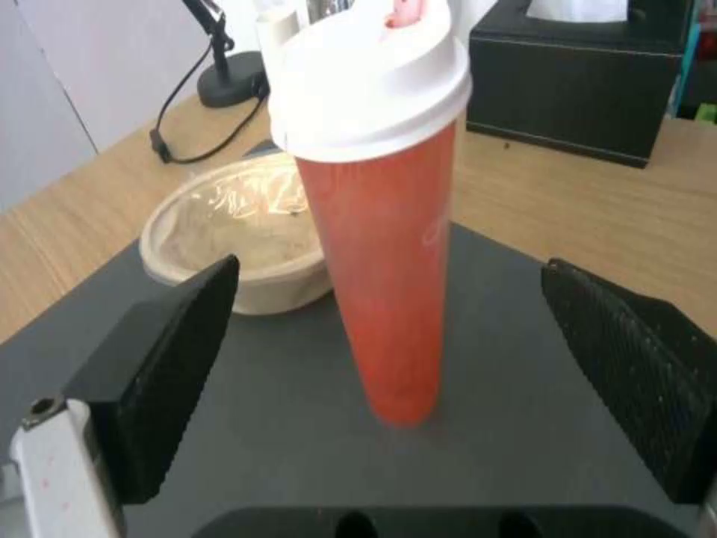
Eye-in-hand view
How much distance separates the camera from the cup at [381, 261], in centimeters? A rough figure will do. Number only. 17
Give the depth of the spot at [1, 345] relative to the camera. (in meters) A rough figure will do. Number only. 0.36
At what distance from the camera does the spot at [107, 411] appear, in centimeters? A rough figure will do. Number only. 7
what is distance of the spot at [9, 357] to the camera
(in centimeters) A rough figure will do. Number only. 35
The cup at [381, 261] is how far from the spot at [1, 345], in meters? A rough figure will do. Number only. 0.43
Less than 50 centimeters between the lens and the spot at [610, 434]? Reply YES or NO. YES
